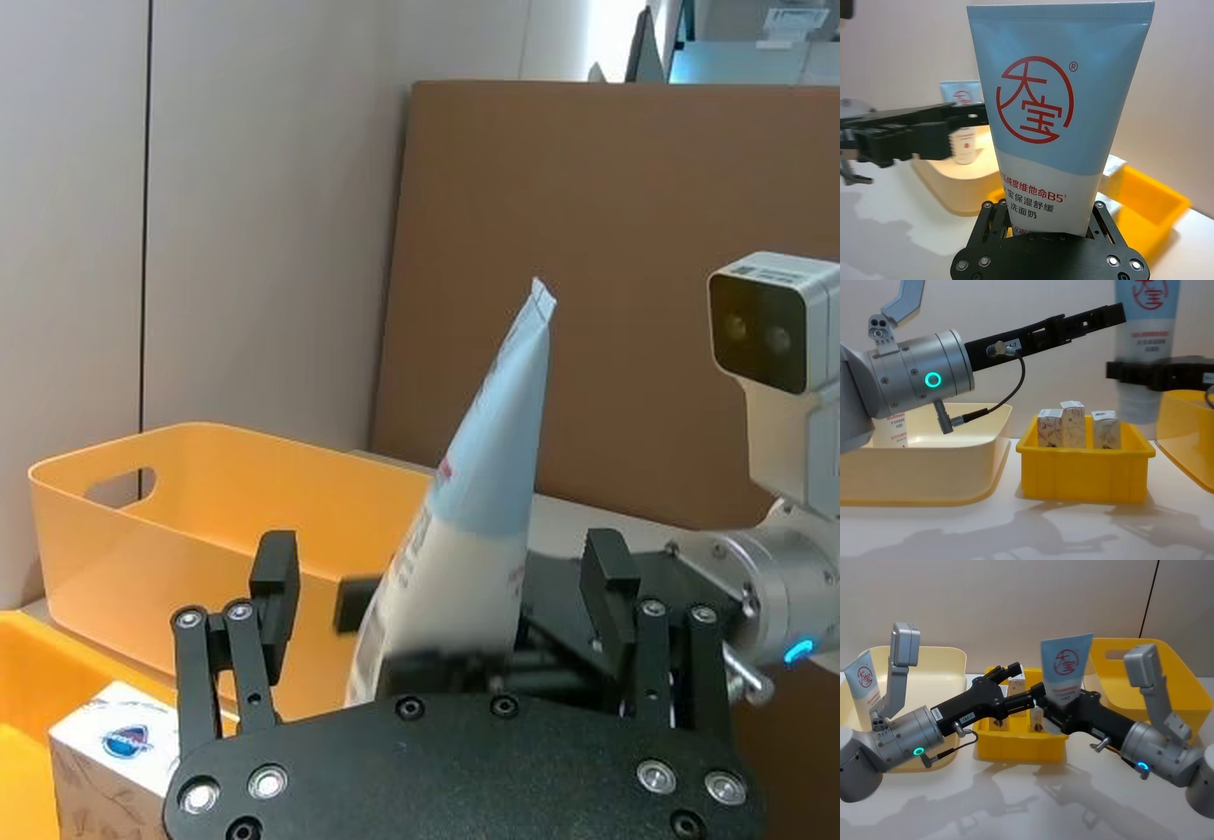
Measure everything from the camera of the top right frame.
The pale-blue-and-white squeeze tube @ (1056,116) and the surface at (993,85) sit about 3 cm from each other.
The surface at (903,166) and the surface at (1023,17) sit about 49 cm from each other.
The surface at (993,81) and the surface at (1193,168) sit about 44 cm from each other.
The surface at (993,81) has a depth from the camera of 9 cm.
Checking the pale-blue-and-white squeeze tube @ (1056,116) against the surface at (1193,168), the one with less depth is the pale-blue-and-white squeeze tube @ (1056,116).
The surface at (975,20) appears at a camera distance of 8 cm.
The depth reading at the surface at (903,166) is 48 cm.
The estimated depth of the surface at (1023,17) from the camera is 8 cm.
